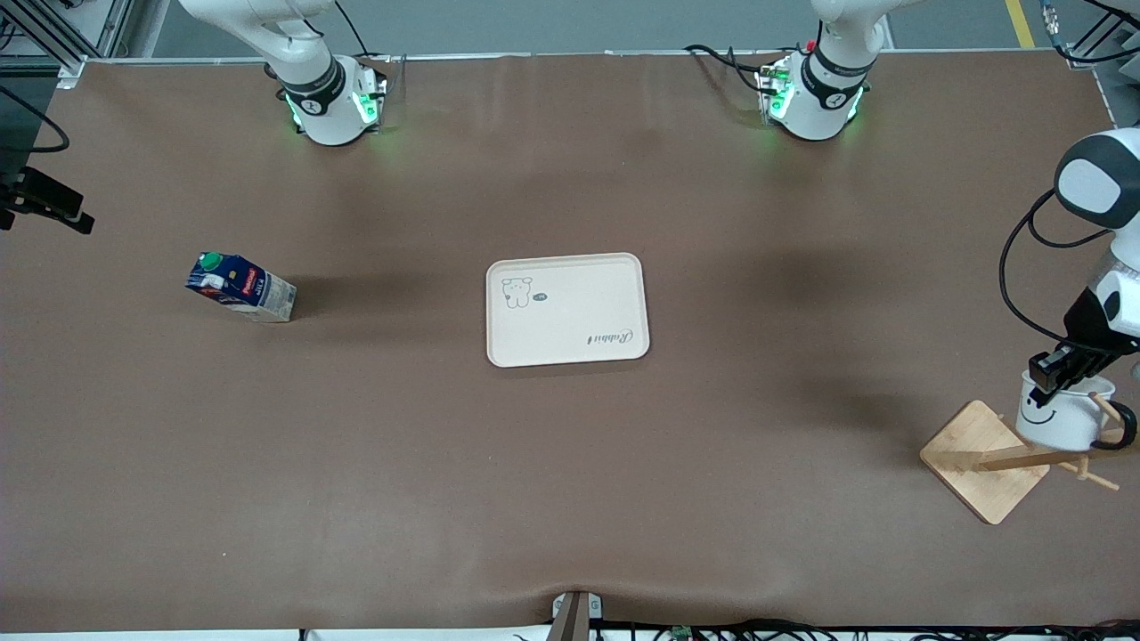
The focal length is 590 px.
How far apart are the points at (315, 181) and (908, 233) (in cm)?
123.5
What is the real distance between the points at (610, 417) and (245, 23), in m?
0.92
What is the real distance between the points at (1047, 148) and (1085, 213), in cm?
82.3
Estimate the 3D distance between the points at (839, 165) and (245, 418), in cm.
127.8
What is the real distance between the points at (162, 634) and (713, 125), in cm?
139.4
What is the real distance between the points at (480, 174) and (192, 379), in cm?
68.5
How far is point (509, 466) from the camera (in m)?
1.04
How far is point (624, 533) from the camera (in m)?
0.99
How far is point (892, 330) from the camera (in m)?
1.11
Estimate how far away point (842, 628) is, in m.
0.94
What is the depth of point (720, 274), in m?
1.16
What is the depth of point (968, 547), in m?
0.97
